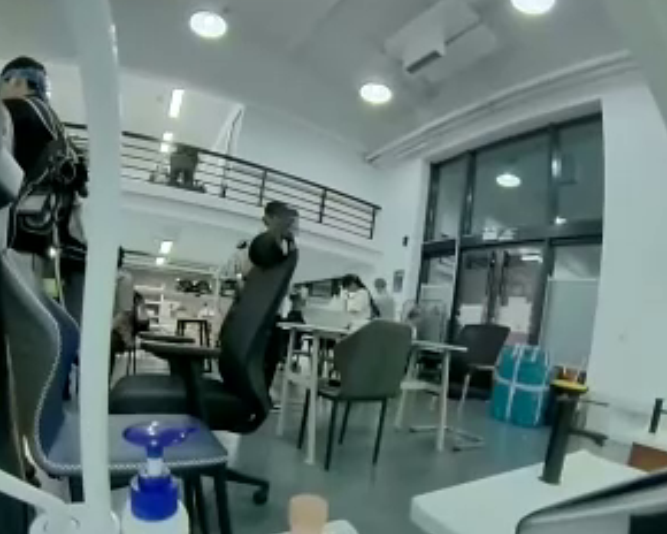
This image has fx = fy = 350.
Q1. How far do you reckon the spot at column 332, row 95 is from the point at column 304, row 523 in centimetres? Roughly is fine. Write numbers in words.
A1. Six hundred forty-three centimetres

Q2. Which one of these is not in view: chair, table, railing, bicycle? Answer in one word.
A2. Bicycle

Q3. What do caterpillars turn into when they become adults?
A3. Caterpillars turn into butterflies or moths.

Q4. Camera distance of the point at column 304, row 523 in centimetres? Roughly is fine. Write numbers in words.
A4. Twenty centimetres

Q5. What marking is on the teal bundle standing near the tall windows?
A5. Pale crossing bands

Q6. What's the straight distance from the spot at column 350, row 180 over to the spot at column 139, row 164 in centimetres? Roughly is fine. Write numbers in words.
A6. Three hundred fifty-six centimetres

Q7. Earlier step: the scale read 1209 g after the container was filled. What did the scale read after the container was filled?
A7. 1209 g

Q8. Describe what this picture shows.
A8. It shows a bright indoor workspace with several chairs and tables, a few people, a railed upper level and tall dark-framed windows.

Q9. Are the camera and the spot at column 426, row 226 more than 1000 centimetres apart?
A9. No

